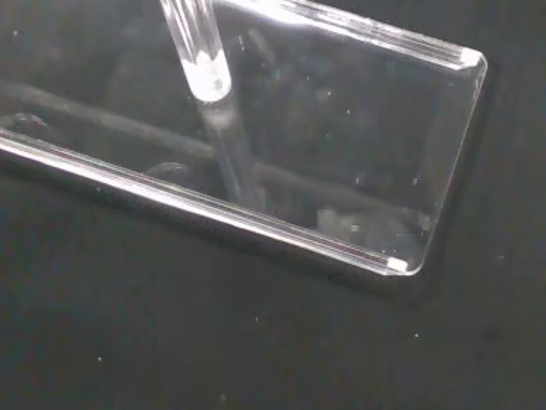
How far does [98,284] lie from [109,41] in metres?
0.100

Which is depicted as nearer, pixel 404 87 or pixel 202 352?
pixel 202 352

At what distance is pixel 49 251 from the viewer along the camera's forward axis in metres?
0.337

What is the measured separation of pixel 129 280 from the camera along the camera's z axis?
0.330 metres

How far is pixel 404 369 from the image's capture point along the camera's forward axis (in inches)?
12.23

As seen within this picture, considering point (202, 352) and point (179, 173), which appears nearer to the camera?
point (202, 352)

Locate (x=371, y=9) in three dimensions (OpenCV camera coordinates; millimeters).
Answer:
(40, -80, 363)

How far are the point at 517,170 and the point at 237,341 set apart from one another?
123 mm

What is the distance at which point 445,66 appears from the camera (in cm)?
34.9

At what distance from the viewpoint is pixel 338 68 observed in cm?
35.2

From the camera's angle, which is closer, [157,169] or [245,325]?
[245,325]

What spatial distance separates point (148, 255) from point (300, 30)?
0.356 ft

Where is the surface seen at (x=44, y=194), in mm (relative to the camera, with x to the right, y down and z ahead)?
(-85, -4, 345)

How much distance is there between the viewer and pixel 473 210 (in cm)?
32.9

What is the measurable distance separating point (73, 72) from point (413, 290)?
0.519 feet

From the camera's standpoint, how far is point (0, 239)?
1.116ft

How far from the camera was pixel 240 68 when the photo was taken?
0.356 metres

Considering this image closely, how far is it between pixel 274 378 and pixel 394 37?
14.3 centimetres

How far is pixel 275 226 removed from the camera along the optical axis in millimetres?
332

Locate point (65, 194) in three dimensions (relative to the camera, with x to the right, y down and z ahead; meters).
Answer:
(-0.077, -0.004, 0.344)

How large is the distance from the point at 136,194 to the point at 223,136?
0.039m
